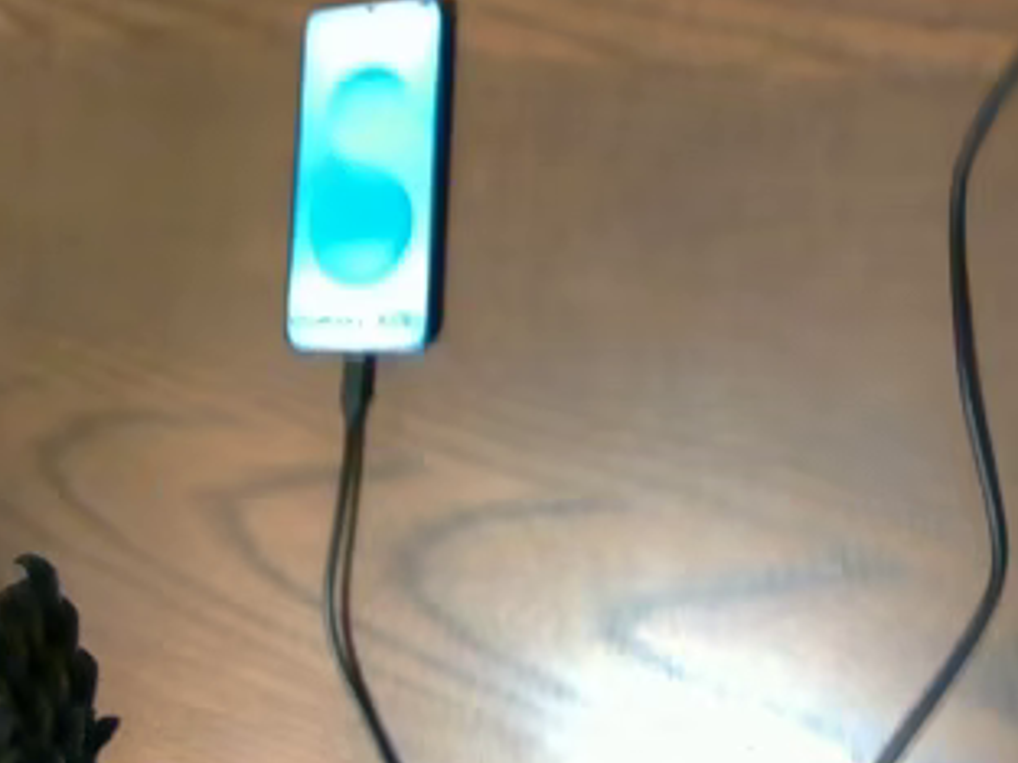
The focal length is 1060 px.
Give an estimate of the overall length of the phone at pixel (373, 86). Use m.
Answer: The span of the phone at pixel (373, 86) along its longest direction is 0.158 metres.
